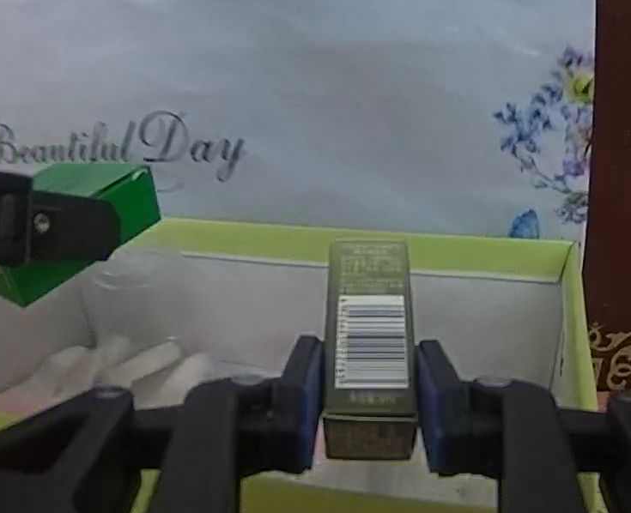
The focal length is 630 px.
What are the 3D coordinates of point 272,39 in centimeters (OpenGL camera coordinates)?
(-1.9, 9.1, -25.8)

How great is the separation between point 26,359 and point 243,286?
0.421 feet

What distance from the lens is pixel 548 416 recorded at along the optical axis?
86mm

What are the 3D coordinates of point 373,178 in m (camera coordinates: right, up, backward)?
(0.025, 0.035, -0.280)

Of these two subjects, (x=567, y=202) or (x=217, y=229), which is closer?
(x=567, y=202)

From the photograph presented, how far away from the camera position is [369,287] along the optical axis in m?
0.148

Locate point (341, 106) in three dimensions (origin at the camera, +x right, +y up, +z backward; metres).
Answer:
(0.011, 0.063, -0.266)

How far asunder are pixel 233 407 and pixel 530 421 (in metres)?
0.042

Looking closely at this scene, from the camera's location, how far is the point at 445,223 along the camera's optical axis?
0.282 m

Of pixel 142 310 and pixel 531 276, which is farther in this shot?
pixel 142 310

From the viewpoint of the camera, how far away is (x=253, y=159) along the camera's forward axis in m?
0.293

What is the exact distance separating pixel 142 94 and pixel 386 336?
206 mm

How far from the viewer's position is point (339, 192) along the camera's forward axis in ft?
0.948

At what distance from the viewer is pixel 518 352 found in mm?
298

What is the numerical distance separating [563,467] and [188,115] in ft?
0.827

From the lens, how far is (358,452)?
126 mm

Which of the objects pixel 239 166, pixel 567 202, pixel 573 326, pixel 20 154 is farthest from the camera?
pixel 20 154

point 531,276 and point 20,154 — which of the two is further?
point 20,154

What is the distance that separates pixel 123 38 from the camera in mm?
278

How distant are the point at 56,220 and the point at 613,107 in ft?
0.683

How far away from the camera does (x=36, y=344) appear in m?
0.327

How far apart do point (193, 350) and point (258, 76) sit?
0.542 feet

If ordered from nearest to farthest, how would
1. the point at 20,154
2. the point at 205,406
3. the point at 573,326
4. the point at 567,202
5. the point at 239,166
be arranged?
the point at 205,406 < the point at 573,326 < the point at 567,202 < the point at 239,166 < the point at 20,154
